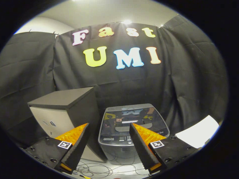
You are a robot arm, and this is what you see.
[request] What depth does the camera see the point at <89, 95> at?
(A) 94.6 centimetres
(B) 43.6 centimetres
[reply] (B)
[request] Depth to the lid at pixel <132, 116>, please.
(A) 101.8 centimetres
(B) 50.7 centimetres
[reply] (B)
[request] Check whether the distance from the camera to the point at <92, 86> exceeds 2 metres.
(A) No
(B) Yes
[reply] (A)
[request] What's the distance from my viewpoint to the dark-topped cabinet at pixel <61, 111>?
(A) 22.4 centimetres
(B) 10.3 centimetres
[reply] (A)
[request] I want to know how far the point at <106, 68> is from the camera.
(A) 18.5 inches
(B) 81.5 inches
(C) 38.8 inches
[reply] (C)
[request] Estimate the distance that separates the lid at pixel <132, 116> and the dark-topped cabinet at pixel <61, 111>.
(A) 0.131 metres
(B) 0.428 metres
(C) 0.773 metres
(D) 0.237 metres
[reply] (B)
